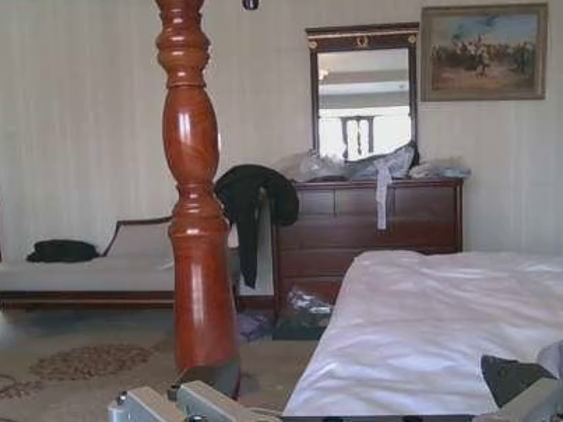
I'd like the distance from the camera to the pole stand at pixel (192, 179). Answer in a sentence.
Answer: Relative to the camera, the pole stand at pixel (192, 179) sits at a depth of 0.80 meters.
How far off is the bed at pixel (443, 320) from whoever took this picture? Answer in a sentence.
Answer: The bed at pixel (443, 320) appears at a camera distance of 0.96 meters.
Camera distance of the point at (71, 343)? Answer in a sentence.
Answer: The depth of the point at (71, 343) is 3.25 meters.
